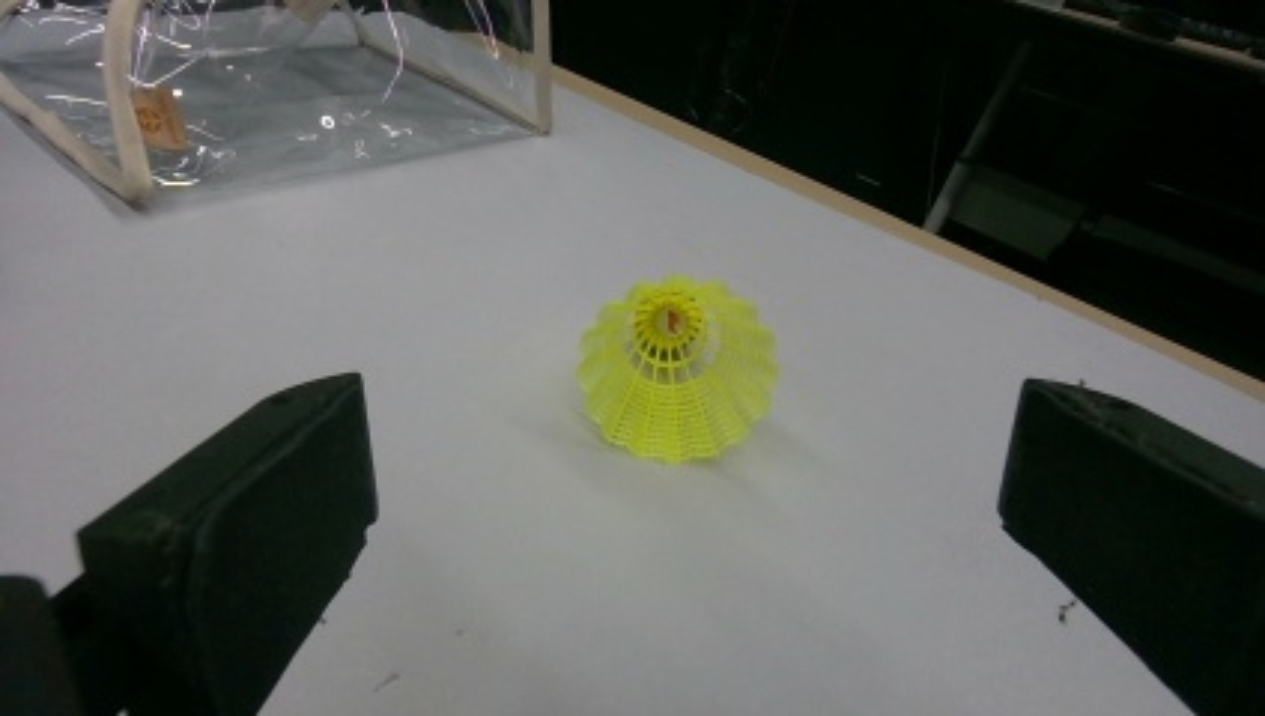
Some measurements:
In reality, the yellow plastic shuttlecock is 2.5 in wide.
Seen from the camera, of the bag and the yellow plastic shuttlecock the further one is the bag.
